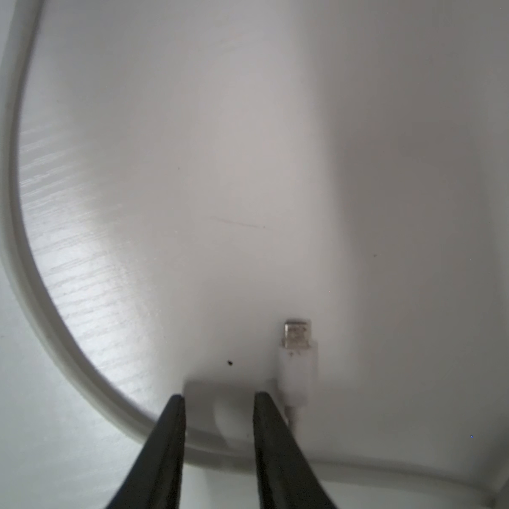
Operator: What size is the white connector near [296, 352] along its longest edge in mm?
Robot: 36 millimeters.
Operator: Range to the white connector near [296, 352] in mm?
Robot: 100 millimeters.
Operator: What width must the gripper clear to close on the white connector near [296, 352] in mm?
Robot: 13 millimeters.
